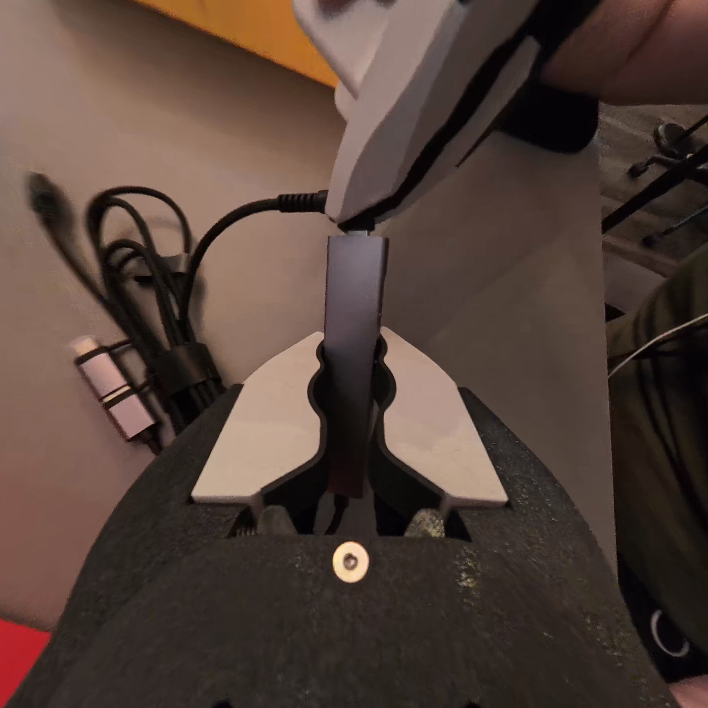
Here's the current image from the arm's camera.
Operator: Please report the distance between the lens and the point at (43, 568).
a) 7.9 centimetres b) 13.1 centimetres c) 4.7 centimetres d) 2.8 centimetres
Robot: b)
Operator: Which is nearer to us in this shot, the point at (94, 326) or the point at (440, 407)?
a) the point at (440, 407) b) the point at (94, 326)
Robot: a)
Operator: am i right that the point at (659, 229) is further from camera than the point at (704, 92)
a) Yes b) No
Robot: a)
Operator: Need depth of the point at (561, 301) from the camera.
a) 89.3 centimetres b) 173.9 centimetres c) 23.5 centimetres d) 45.8 centimetres
Robot: c)
Operator: What's the camera depth reading for the point at (667, 253)?
a) 211.5 centimetres b) 328.4 centimetres c) 87.7 centimetres d) 136.2 centimetres
Robot: d)
Operator: Estimate the distance that separates the point at (440, 407) and the point at (94, 326).
a) 12.5 centimetres b) 18.4 centimetres
Robot: b)
